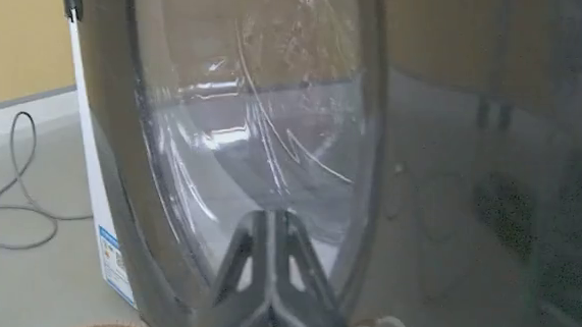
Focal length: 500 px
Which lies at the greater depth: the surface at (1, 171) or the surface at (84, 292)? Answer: The surface at (1, 171).
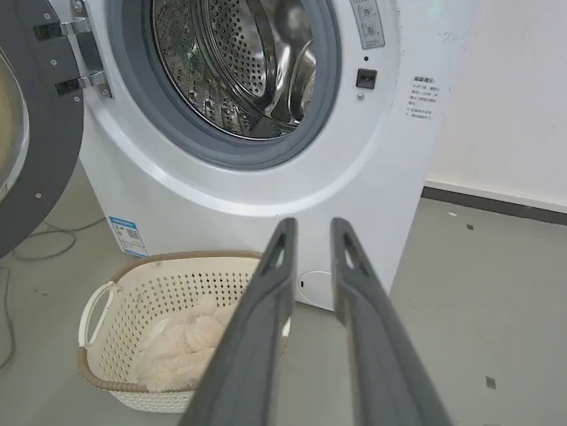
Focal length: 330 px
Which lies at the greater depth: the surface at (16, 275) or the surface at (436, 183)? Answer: The surface at (436, 183).
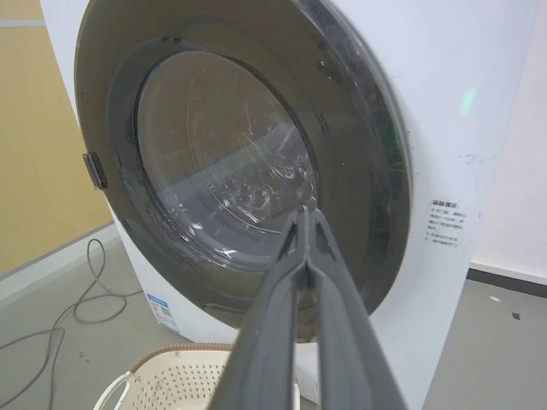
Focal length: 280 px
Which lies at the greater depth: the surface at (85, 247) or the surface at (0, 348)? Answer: The surface at (85, 247).
